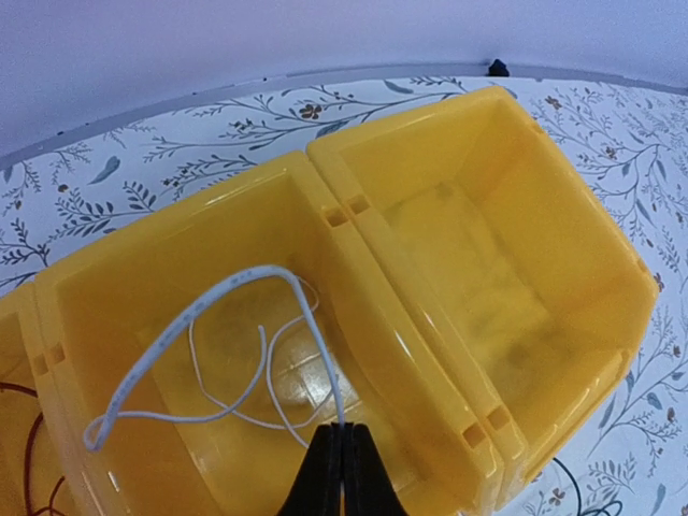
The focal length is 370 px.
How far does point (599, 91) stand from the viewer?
32.3 centimetres

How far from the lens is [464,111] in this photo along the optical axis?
16.4 cm

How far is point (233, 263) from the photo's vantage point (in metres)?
0.166

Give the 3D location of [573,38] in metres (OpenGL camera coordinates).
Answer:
(0.263, 0.243, -0.307)

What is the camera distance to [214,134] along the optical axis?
9.25 inches

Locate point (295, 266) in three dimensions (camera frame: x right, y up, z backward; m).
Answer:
(-0.024, -0.007, -0.195)

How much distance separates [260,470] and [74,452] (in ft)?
0.311

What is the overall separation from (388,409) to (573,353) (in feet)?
0.403

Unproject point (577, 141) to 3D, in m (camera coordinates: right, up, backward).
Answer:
(0.217, 0.102, -0.277)

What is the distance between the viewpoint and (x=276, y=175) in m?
0.135

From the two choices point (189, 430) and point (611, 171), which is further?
point (611, 171)

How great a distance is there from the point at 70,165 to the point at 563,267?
335mm

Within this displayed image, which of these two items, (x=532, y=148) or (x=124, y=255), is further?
(x=532, y=148)

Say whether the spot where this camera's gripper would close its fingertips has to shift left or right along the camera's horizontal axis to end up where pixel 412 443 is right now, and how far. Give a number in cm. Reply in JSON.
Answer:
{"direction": "right", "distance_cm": 3.3}

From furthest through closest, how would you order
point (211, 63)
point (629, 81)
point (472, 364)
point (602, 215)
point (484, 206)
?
point (629, 81)
point (211, 63)
point (484, 206)
point (602, 215)
point (472, 364)

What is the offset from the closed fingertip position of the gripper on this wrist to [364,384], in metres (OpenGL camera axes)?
(0.012, -0.014, -0.081)

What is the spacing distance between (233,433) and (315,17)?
283mm

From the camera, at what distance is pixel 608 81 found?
34.9cm

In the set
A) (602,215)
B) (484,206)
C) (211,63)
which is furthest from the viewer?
(211,63)

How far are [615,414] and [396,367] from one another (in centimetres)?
18.9

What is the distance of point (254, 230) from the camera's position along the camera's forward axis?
0.505ft

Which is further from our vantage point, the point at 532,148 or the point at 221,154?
the point at 221,154

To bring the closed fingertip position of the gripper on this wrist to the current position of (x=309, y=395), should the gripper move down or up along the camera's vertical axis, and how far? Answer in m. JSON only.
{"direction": "down", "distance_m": 0.019}

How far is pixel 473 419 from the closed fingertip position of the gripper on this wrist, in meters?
0.043

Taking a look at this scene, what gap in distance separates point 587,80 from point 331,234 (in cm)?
41.9

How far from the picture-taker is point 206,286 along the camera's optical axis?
0.556ft

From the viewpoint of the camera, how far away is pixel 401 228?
216mm
